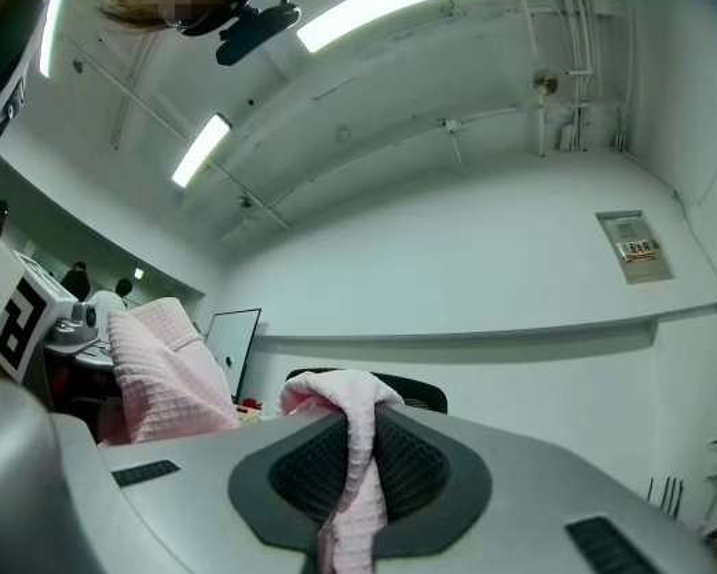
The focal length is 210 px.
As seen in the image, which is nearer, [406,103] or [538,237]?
[538,237]

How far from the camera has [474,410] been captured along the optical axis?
3.337 feet

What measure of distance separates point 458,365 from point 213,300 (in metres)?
4.200

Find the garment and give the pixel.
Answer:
[352,494]

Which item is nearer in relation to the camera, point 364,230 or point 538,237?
point 538,237

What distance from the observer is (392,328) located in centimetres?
143.2

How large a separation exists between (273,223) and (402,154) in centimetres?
215.6

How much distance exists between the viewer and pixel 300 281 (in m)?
2.260

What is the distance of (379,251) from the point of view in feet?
5.966

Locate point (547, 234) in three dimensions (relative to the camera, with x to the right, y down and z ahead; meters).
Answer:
(1.237, -0.362, 1.060)

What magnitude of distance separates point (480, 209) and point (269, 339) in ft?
8.092

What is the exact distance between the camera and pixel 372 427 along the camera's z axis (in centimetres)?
9.1

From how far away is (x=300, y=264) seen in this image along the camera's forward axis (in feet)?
7.911

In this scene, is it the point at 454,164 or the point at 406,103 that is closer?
the point at 406,103

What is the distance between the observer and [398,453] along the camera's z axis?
7.2cm

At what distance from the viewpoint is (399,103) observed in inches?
60.31

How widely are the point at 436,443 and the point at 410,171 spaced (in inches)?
91.90

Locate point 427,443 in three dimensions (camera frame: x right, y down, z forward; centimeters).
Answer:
(2.3, 5.4, 5.9)
